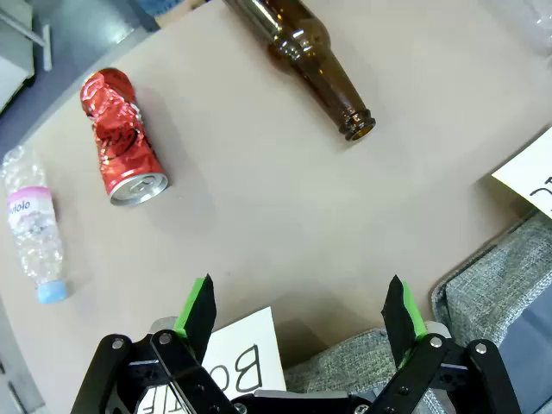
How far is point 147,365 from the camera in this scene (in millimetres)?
92

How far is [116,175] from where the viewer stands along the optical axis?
0.22 m

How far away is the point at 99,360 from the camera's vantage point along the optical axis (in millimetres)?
83

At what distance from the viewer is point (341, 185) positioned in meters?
0.24

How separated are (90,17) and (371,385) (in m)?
2.22

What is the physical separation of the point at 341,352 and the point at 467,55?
11.23 inches

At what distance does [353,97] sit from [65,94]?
5.920 ft

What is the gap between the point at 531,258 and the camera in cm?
14.7

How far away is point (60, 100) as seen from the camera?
1.39 metres

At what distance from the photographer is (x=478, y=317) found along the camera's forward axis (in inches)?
5.81

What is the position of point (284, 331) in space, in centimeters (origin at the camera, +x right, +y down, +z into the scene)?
(0.6, 9.5, 23.6)

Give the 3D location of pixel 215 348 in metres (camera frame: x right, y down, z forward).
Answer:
(-0.045, 0.101, 0.213)

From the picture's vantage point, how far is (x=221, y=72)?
0.27 m

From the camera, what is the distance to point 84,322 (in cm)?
26.6

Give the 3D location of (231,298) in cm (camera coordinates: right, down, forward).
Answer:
(-3.6, 7.1, 24.5)

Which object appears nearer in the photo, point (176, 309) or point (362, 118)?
point (362, 118)

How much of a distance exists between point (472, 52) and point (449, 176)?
0.13 metres

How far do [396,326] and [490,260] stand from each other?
4.92 inches

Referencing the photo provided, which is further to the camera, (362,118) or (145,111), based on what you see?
(145,111)

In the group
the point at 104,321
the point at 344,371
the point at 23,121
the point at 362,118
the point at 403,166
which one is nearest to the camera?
the point at 344,371

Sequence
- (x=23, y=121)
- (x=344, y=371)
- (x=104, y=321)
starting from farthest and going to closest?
(x=23, y=121) > (x=104, y=321) > (x=344, y=371)

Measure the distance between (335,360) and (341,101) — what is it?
7.20 inches
